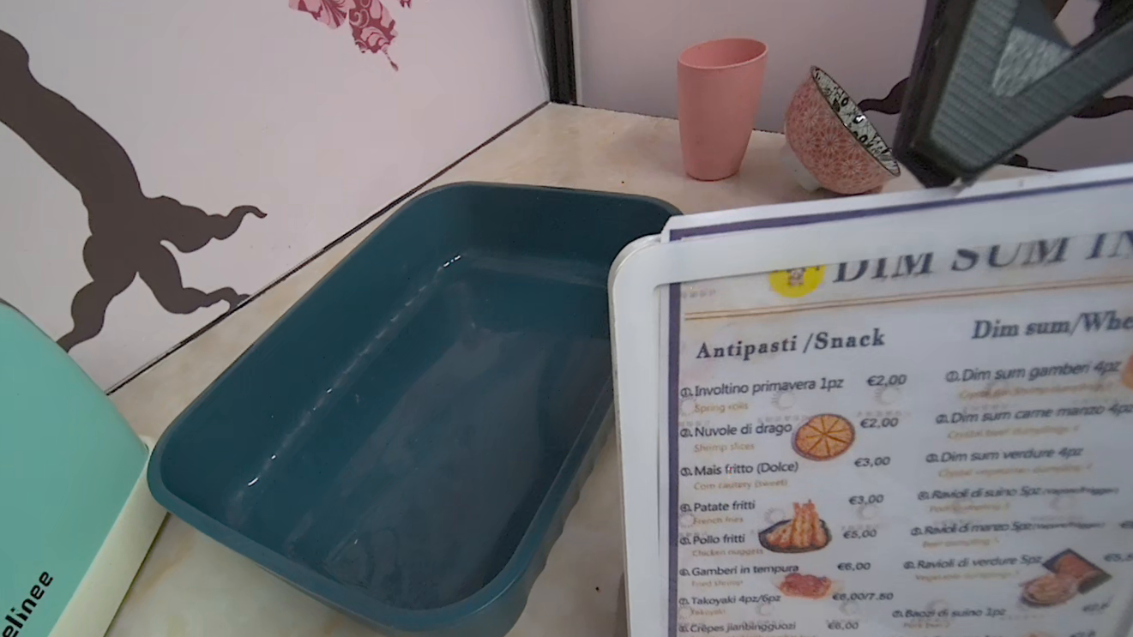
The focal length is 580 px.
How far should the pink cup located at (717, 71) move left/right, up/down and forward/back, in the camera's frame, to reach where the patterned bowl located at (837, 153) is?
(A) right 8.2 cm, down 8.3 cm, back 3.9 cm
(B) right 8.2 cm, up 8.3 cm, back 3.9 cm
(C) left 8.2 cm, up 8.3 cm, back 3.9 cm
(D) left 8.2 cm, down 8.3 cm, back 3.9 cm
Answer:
A
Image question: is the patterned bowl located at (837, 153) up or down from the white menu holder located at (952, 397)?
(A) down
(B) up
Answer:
B
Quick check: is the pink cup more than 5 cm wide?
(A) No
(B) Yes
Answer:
B
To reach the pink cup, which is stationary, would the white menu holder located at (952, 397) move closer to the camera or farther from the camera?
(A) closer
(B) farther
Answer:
B
